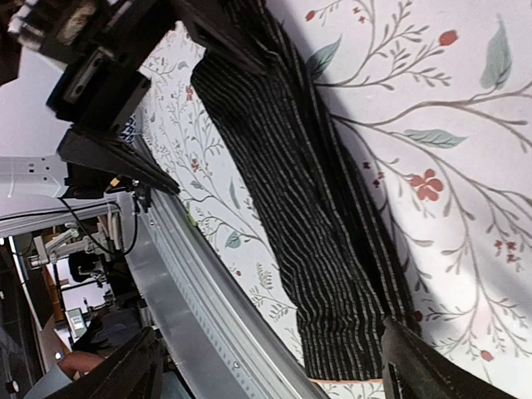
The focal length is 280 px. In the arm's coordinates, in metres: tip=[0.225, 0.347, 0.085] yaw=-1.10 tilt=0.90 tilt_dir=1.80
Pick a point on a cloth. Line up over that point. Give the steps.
Cloth: pixel (342, 278)
Where the gripper would land: (364, 282)
Gap right in the image ≈ -0.013 m
Gap up in the image ≈ -0.002 m
Image right, in the arm's axes = (cos(yaw), sin(yaw)) = (cos(-1.10), sin(-1.10)) = (0.454, -0.891)
Image up, in the arm's axes = (-sin(yaw), cos(yaw)) = (0.891, 0.454)
Move = gap right * image right + gap up * image up = -0.013 * (0.454, -0.891) + (-0.002) * (0.891, 0.454) = (-0.008, 0.011) m
Target = tip + move = (0.225, 0.347) + (-0.008, 0.011) = (0.217, 0.358) m
Length of the move = sqrt((-0.008)^2 + 0.011^2) = 0.014 m
Lined up already (within 0.02 m)? 0.014 < 0.02, so yes
